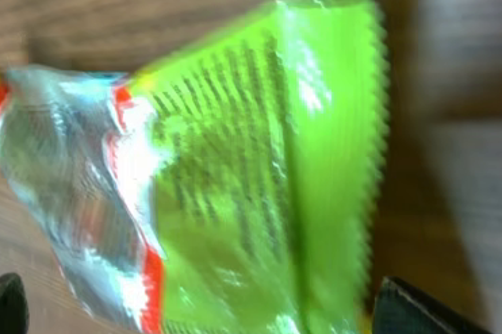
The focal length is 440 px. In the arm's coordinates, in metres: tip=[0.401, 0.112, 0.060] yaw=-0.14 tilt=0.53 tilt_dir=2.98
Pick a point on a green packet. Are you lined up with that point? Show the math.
Green packet: pixel (191, 168)
Where the gripper would land: (251, 232)
Error right in the picture: about -0.020 m
Error up in the picture: about 0.013 m
Picture right, in the arm's axes = (cos(yaw), sin(yaw)) = (cos(-0.14), sin(-0.14)) = (0.990, -0.140)
Picture up, in the arm's axes = (-sin(yaw), cos(yaw)) = (0.140, 0.990)
Move = error right * picture right + error up * picture up = -0.020 * (0.990, -0.140) + 0.013 * (0.140, 0.990) = (-0.018, 0.016) m
Goal = tip + move = (0.401, 0.112) + (-0.018, 0.016) = (0.383, 0.128) m
Length of the move = sqrt((-0.018)^2 + 0.016^2) = 0.024 m
Lined up (within 0.02 m)? 0.024 >= 0.02, so no
